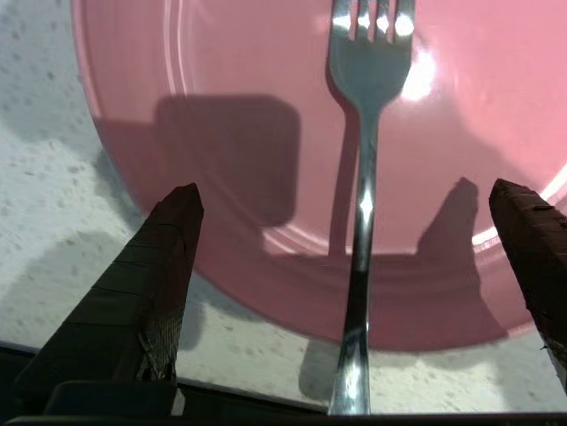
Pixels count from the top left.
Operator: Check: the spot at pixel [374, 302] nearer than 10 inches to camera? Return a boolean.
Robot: True
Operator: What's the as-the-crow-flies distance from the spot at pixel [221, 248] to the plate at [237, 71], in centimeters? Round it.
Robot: 6 centimeters.
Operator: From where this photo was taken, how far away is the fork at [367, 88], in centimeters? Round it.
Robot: 12 centimeters.
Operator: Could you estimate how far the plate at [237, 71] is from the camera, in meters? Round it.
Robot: 0.13 meters.
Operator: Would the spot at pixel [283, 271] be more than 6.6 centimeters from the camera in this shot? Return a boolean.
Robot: True
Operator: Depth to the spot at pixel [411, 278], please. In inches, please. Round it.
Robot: 5 inches.
